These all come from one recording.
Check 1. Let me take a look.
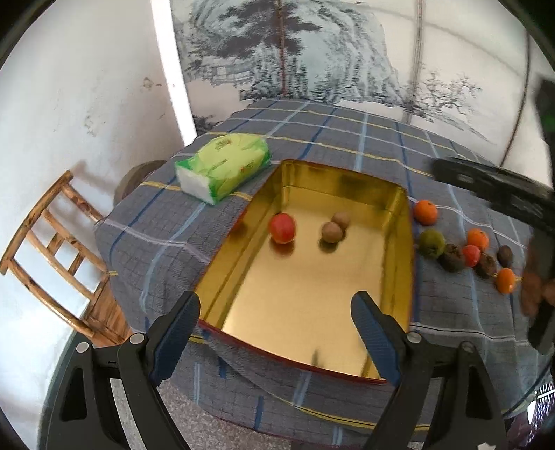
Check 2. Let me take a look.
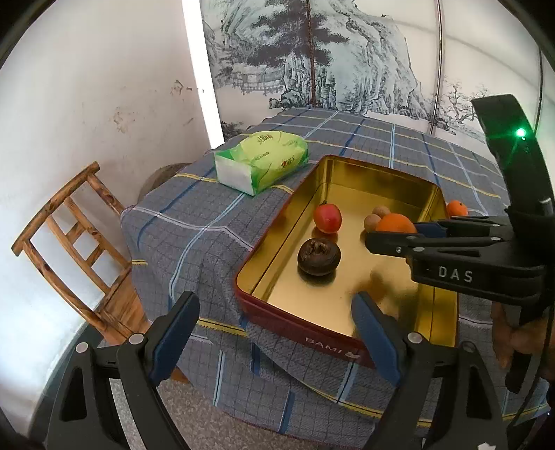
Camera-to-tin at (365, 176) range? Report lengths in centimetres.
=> 28.7
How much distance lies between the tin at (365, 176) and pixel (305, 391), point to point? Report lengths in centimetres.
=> 27.9
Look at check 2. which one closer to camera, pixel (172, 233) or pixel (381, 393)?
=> pixel (381, 393)
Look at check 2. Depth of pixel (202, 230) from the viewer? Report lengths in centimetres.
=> 25.5
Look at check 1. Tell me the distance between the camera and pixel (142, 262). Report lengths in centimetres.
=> 23.6
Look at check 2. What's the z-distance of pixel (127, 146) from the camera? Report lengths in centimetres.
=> 68.1
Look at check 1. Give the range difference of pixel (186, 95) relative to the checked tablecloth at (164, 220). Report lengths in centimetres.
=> 56.1
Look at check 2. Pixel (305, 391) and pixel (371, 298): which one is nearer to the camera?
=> pixel (371, 298)
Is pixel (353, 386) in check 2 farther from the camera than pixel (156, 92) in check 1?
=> No.
